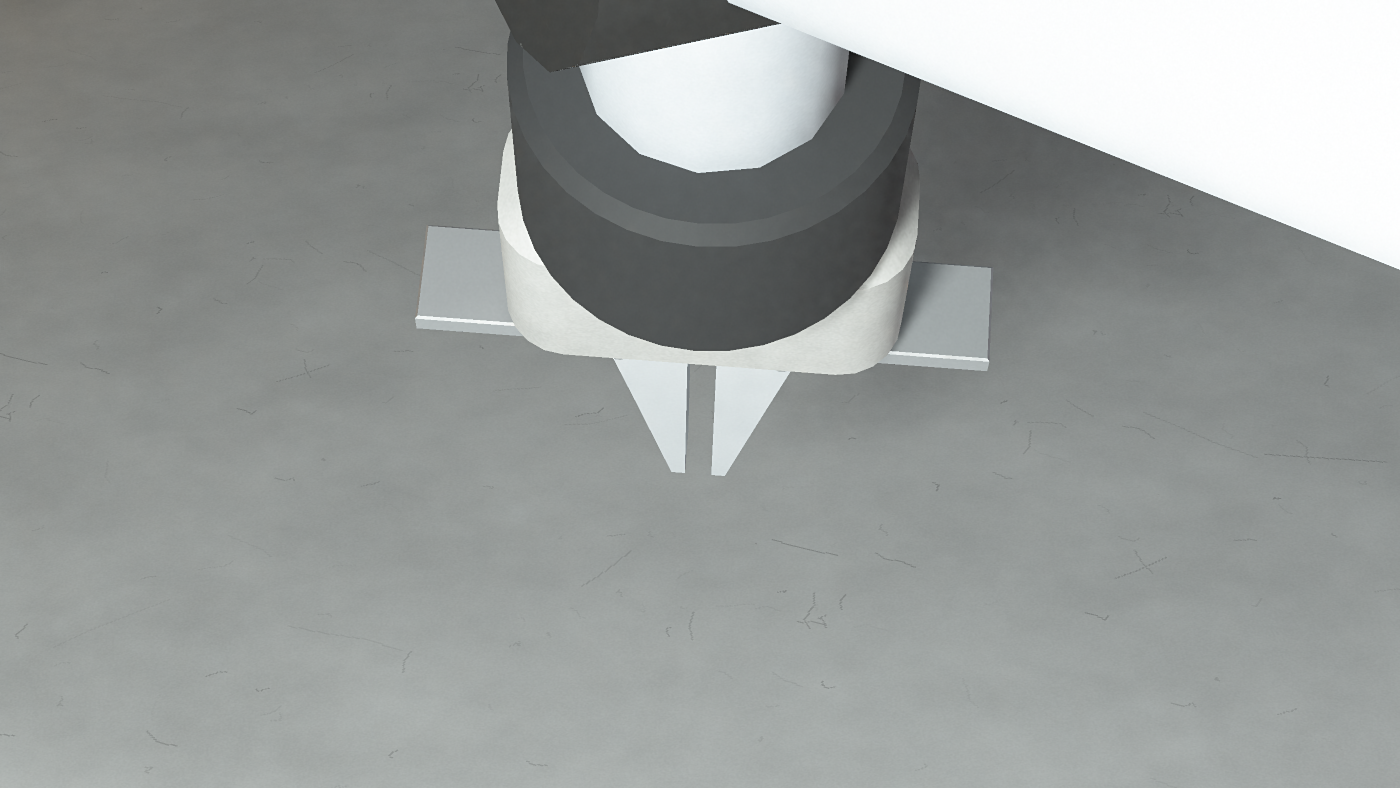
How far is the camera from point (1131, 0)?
1.170 feet

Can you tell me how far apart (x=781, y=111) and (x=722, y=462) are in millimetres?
203

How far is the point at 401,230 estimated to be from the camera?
1.149 m

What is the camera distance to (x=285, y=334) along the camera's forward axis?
107.7 centimetres

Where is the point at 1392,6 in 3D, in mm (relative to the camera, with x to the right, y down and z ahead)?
(75, -42, 323)

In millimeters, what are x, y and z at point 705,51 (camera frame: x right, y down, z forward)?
(1, -56, 488)

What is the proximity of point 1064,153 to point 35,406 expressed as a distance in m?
0.415

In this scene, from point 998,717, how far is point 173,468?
0.303 m

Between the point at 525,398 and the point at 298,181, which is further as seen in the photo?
the point at 298,181

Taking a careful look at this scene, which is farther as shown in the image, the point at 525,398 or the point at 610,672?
the point at 525,398

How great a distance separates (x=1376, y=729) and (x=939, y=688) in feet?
0.404

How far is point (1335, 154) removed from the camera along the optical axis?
1.089 ft

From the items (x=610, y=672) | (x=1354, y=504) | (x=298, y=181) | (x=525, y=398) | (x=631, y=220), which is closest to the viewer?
(x=631, y=220)

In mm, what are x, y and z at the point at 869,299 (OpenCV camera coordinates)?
(33, -18, 586)

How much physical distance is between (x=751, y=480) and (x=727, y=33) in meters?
0.512

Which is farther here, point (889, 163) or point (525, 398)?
point (525, 398)

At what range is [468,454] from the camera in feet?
3.267

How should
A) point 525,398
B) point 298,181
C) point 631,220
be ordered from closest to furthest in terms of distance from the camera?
point 631,220, point 525,398, point 298,181

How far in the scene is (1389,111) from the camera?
323mm

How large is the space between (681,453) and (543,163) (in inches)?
7.14

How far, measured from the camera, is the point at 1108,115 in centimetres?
36.9

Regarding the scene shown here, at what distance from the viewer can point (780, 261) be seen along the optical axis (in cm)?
53.5

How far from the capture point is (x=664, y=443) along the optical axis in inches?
27.44
